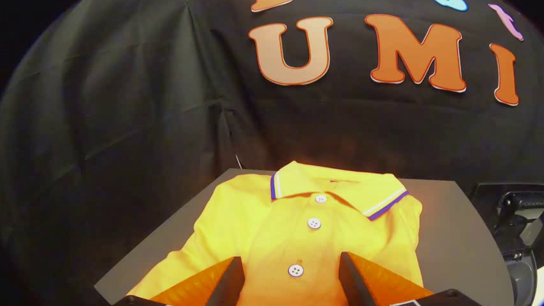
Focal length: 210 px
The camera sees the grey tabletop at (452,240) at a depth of 161 millimeters.
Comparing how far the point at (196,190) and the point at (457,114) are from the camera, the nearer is the point at (457,114).
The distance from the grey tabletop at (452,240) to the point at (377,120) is 589 millimeters.
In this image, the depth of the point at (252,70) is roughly 773 millimeters.
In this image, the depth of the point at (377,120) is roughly 666 millimeters.
